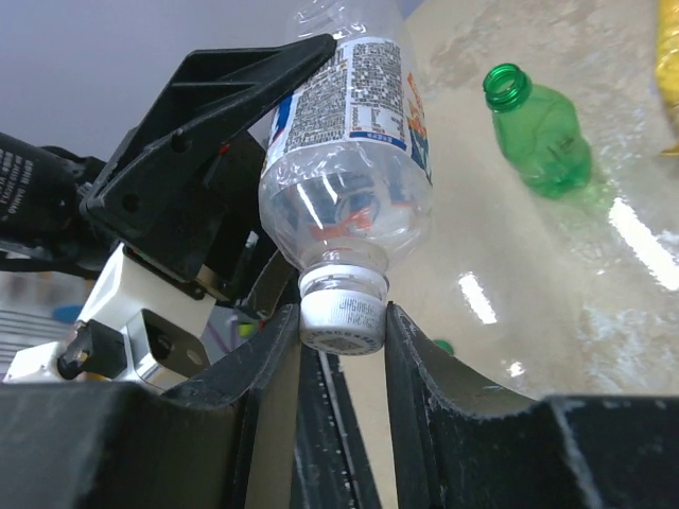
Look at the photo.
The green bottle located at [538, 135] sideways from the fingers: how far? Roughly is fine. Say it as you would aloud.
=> One hundred forty-three millimetres right.
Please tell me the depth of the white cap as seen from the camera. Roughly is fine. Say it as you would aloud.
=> One hundred thirty-three millimetres.
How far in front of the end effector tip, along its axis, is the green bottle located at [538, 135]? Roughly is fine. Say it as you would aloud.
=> One hundred eighty-eight millimetres.
